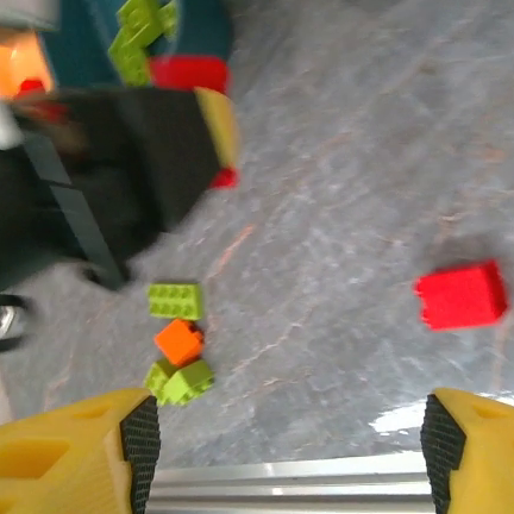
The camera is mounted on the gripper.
If each half of the frame held a separate inventory, which half's inventory, left or right, would be missing the lime green lego near (170, 300)?
Options: right | left

right

If the photo were mistakenly rotated 180 degrees and then flipped top-to-bottom, which side of centre would the lime green lego near (170, 300) be on, right or left?
Options: right | left

right

